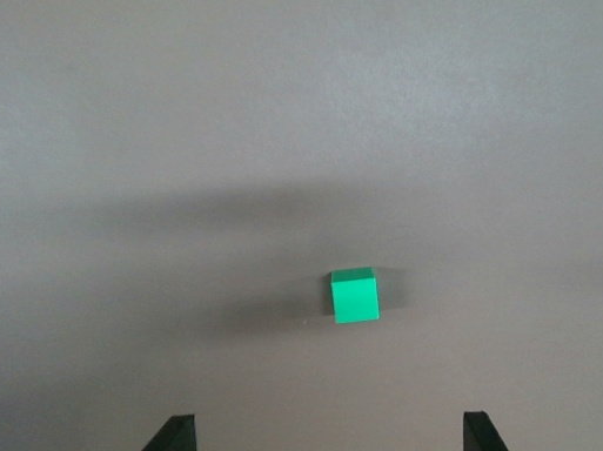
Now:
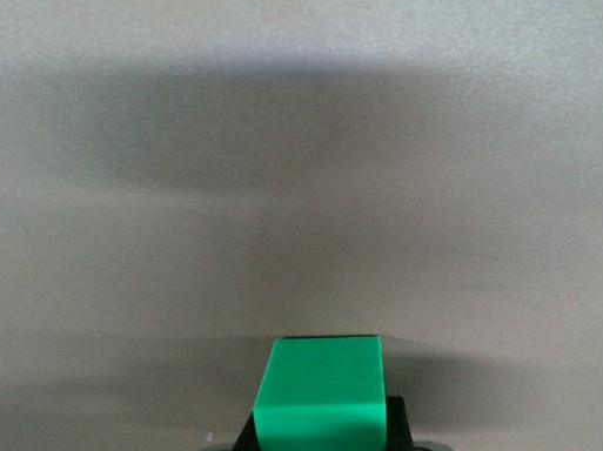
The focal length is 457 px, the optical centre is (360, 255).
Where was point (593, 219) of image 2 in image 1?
[439, 204]
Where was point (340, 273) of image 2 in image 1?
[352, 238]
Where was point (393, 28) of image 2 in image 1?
[358, 152]
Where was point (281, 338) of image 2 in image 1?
[333, 269]
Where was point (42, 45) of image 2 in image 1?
[243, 173]
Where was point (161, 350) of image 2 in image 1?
[285, 282]
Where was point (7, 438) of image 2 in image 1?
[219, 336]
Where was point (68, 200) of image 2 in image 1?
[249, 225]
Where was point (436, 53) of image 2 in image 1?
[373, 157]
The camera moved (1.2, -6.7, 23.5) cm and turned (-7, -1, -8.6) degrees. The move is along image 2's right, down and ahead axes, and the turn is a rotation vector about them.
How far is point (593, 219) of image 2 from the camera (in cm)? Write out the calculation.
Same point in image 1: (439, 204)
Lens distortion: small
With the camera's turn undone = (439, 204) rotated by (7, 1, 8.6) degrees = (460, 160)
Parallax in x = 460 - 593 = -133 px
Pixels from centre = 460 - 360 = 100 px
Depth = (focal length × move right - pixels from centre × move ahead) / parallax = (457 × 1.2 - 100 × 23.5) / (-133) = (548.4 - 2350) / (-133) = -1801.6 / (-133) = 13.5 cm
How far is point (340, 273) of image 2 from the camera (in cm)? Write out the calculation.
Same point in image 1: (352, 238)
Lens distortion: small
With the camera's turn undone = (352, 238) rotated by (7, 1, 8.6) degrees = (367, 181)
Parallax in y = 181 - 273 = -92 px
Pixels from centre = 181 - 255 = -74 px
Depth = (focal length × move down - pixels from centre × move ahead) / parallax = (457 × (-6.7) - (-74) × 23.5) / (-92) = (-3061.9 - (-1739)) / (-92) = -1322.9 / (-92) = 14.4 cm
